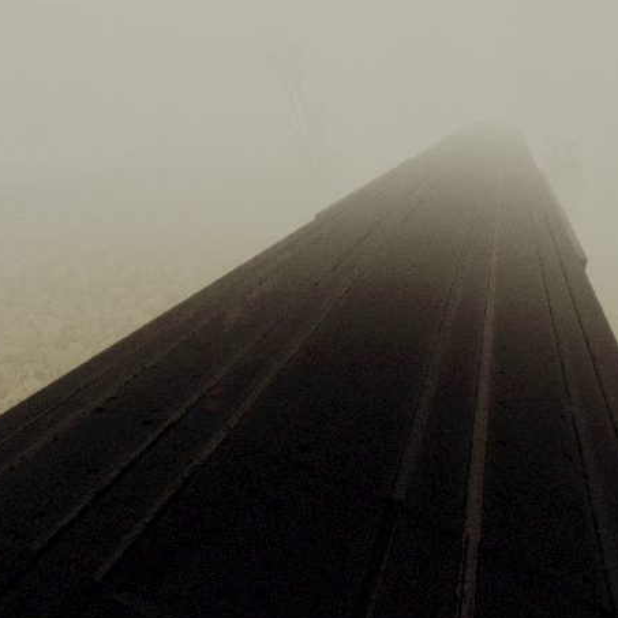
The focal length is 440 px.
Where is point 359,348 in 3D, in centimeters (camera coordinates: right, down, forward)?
(33, 25, 285)

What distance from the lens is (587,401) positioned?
9.11 feet

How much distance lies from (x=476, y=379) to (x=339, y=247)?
8.07ft

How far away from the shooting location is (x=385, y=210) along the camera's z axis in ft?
20.7

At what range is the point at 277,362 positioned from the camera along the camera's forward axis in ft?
8.70

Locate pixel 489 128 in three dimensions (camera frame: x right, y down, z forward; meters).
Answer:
(9.88, -9.87, 23.03)

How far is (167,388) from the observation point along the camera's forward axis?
8.38ft

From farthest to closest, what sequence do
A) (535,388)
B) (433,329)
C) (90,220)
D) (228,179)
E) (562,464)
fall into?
(228,179) > (90,220) > (433,329) > (535,388) > (562,464)

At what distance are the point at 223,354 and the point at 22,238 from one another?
70.5 feet

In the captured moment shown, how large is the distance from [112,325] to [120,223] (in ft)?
34.3

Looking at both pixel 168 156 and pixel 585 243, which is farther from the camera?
pixel 168 156

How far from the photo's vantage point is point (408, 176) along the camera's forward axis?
30.2ft

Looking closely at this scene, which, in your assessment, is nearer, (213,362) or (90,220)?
(213,362)

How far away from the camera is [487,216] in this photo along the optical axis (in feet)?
20.4

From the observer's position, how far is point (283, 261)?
4.47 m

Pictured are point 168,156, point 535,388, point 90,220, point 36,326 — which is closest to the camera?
point 535,388

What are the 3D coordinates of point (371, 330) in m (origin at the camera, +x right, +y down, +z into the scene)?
(0.44, 0.14, 3.06)

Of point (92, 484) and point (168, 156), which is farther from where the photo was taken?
point (168, 156)
